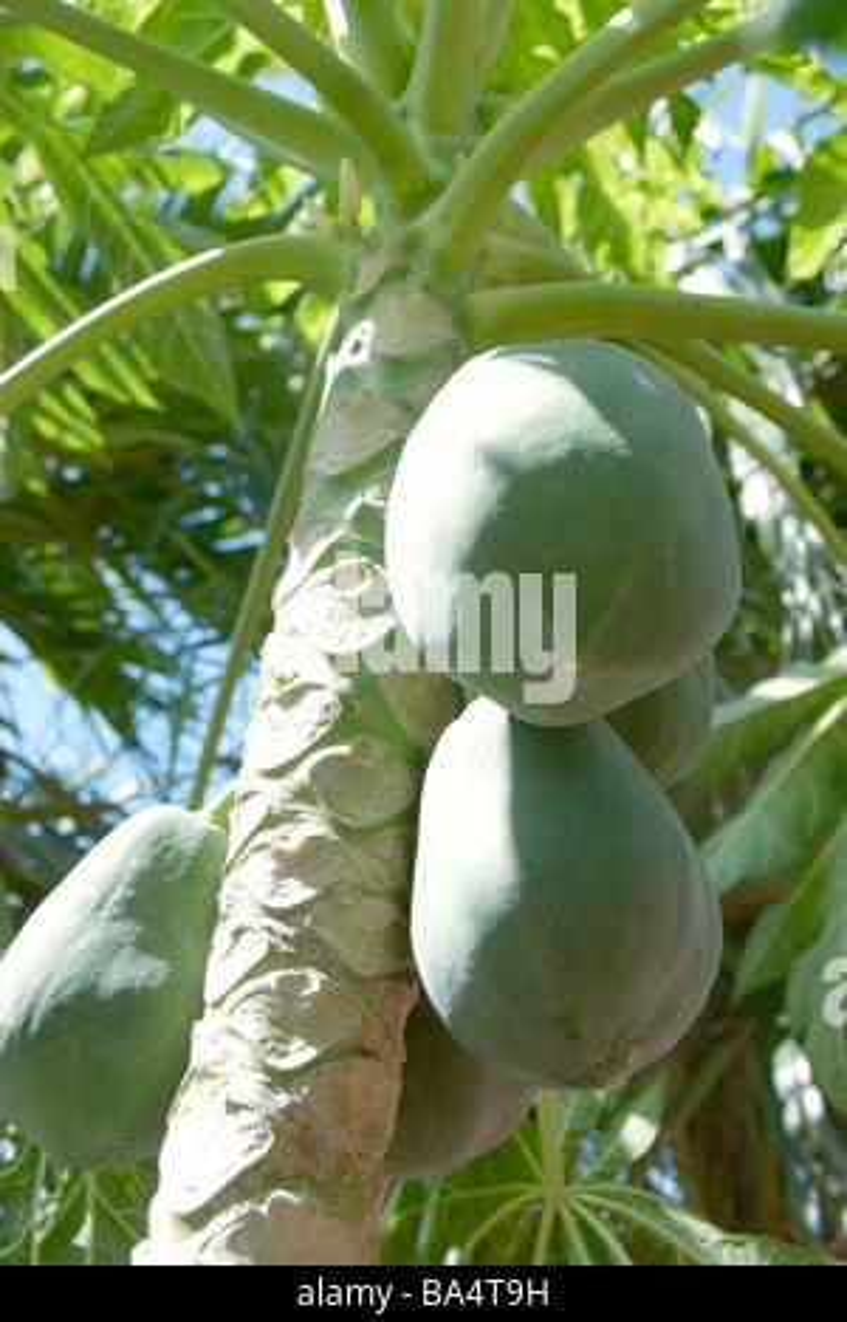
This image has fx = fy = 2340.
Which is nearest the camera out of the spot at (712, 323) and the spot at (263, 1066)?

The spot at (263, 1066)

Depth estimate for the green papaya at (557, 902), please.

103.1 cm

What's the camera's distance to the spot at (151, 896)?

116.0 cm

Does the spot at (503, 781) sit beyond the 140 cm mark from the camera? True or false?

False

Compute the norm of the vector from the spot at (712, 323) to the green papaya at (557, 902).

37.1 cm

